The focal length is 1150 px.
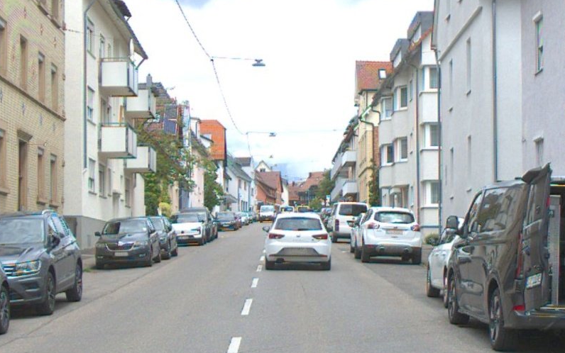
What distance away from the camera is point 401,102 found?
63.7m

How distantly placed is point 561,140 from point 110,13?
2955 centimetres

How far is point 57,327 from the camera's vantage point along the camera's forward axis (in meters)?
16.6

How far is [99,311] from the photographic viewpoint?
18.7 m

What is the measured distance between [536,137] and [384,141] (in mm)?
41957

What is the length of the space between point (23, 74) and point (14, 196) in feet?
13.6

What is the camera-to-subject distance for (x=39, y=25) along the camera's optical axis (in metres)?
38.5

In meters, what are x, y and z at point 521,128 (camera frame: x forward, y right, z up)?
(36.68, 7.65, 1.47)

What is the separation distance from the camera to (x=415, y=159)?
199ft

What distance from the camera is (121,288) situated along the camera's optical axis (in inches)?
976

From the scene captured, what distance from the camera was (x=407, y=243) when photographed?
34822 millimetres

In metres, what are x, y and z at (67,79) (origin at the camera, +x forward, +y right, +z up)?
(47.18, -8.82, 3.81)

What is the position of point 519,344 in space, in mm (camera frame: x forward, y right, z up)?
(13235, 2758, -1855)

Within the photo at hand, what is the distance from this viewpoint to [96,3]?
5094cm

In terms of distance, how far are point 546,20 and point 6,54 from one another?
15744 millimetres

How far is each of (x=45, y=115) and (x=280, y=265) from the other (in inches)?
467

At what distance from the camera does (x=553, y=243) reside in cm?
1292
